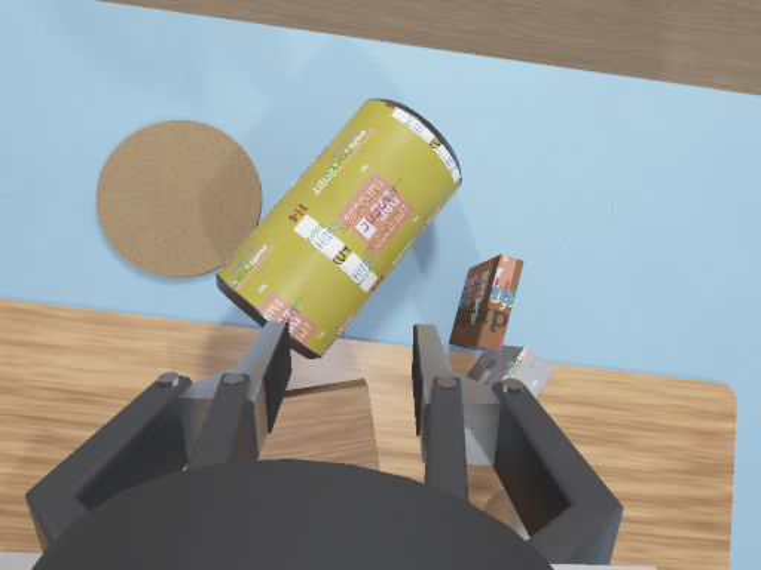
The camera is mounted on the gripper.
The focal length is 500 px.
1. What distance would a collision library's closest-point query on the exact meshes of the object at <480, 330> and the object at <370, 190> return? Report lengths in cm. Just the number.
3.5
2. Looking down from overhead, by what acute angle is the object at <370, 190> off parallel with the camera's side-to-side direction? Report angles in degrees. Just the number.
51
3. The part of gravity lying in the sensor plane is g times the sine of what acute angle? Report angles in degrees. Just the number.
7
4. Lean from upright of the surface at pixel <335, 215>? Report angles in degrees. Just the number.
85
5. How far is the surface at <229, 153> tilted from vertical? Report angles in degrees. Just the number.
90
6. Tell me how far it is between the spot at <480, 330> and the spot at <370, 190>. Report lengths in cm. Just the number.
8.2
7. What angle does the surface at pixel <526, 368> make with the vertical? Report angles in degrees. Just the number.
90
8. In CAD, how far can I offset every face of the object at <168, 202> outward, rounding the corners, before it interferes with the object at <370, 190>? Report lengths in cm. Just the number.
1.8
